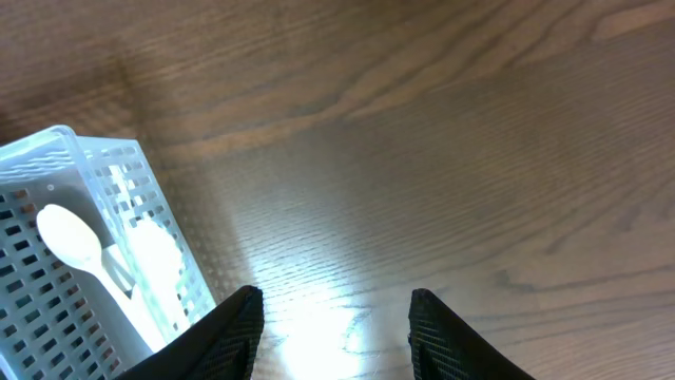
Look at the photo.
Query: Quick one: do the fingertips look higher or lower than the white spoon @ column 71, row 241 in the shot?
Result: lower
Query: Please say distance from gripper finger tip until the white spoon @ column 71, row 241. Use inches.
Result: 11.9 inches
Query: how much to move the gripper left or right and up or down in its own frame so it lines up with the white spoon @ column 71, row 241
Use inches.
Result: left 9.0 inches, down 3.6 inches
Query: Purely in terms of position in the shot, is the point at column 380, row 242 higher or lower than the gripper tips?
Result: higher
